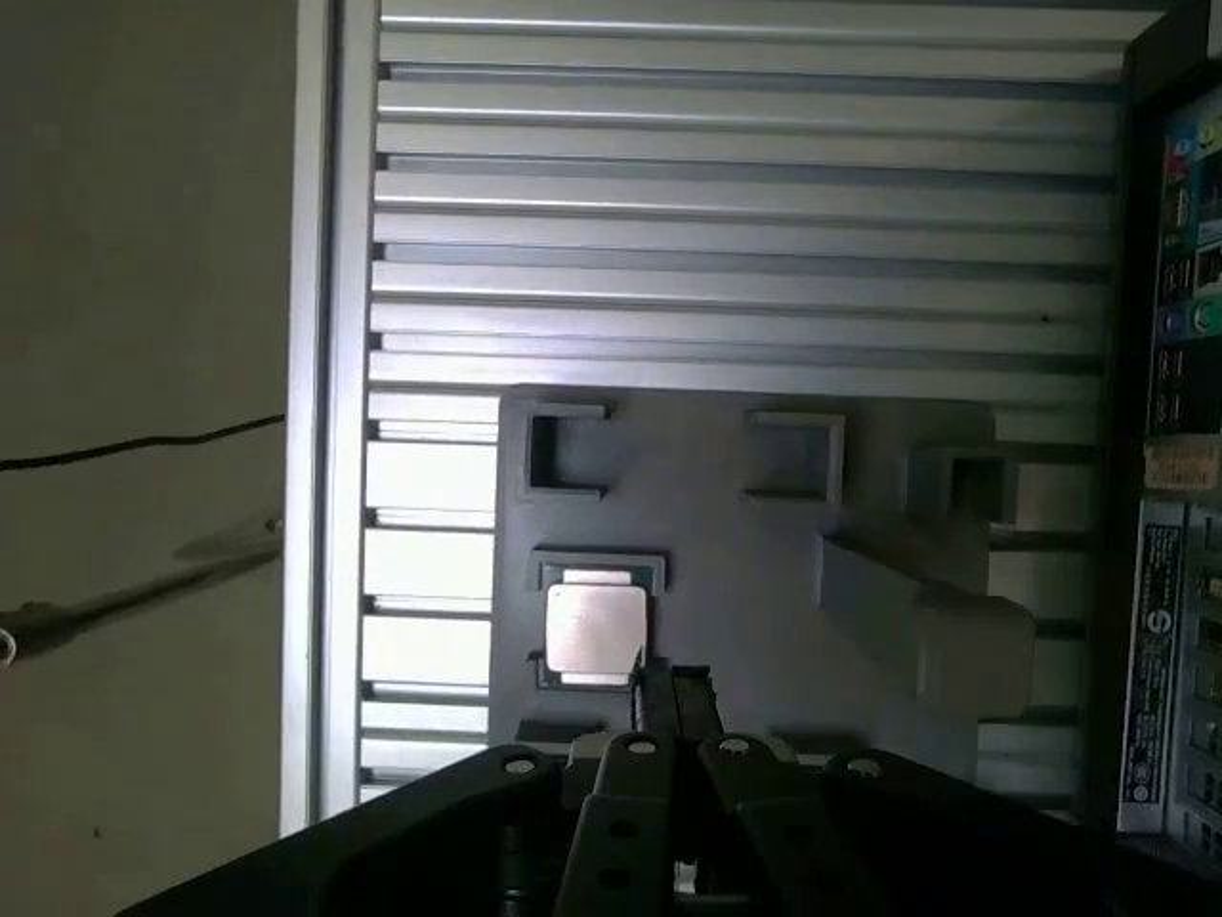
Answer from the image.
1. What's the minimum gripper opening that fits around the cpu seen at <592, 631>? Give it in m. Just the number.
0.04
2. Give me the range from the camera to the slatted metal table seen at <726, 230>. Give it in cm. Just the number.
33
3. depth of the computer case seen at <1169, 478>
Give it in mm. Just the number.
298
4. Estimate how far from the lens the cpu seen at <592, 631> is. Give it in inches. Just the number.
13
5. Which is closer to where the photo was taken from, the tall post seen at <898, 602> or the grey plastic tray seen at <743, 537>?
tall post
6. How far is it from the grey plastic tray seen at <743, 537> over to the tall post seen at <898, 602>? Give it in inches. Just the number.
4
